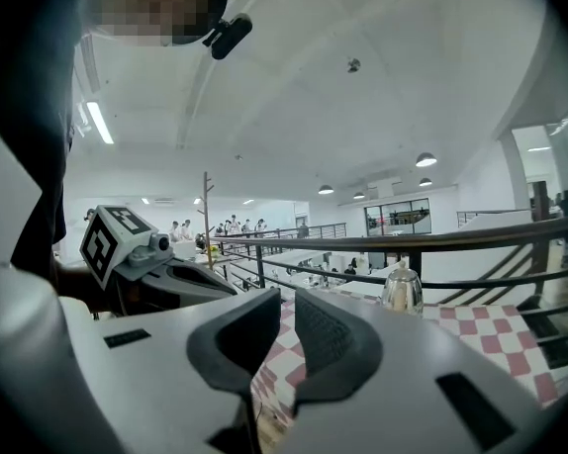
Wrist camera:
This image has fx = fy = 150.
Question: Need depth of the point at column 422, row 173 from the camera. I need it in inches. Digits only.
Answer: 168.2

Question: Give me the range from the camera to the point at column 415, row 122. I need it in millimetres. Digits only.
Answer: 2366

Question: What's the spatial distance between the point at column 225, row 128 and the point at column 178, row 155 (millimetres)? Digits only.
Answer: 1468

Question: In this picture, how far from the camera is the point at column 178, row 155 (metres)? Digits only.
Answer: 3.193

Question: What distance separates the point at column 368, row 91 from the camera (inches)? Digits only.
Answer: 76.6

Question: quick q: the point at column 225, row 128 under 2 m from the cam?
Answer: nope

